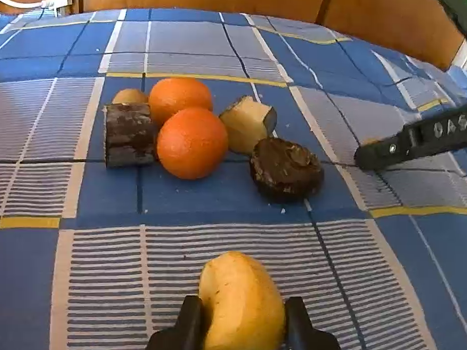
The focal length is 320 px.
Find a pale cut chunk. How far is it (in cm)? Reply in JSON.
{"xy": [247, 124], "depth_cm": 18.5}
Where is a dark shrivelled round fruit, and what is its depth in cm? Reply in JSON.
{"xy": [286, 170], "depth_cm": 17.1}
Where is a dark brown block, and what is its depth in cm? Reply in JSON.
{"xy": [129, 136], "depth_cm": 15.1}
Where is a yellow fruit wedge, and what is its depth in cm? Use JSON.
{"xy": [242, 319], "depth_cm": 9.7}
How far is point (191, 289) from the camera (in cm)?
13.5
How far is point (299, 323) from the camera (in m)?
0.10
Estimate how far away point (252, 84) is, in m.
0.27
